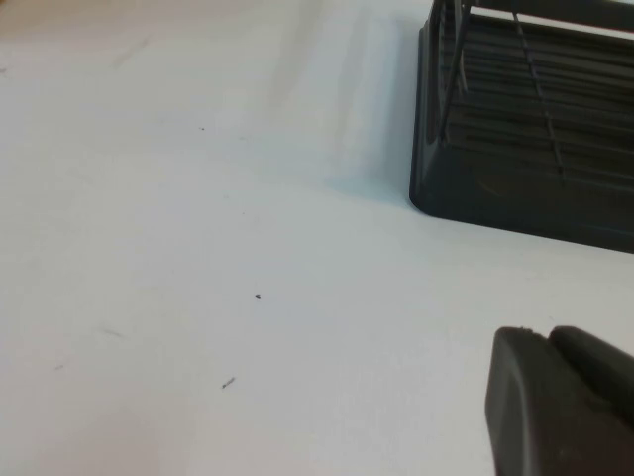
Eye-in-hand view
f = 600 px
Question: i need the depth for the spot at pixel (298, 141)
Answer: Somewhere near 40.3 centimetres.

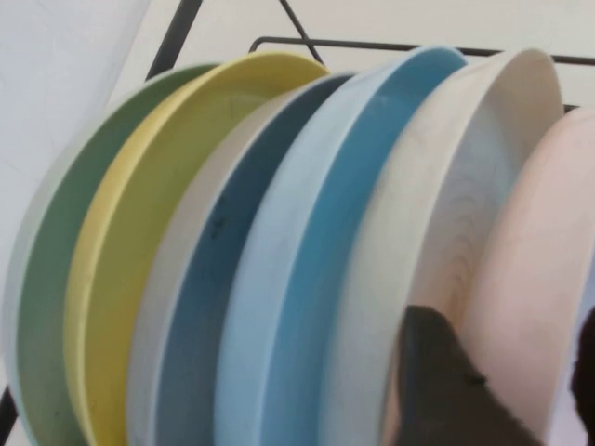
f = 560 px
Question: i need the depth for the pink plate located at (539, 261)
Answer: Somewhere near 10.2 centimetres.

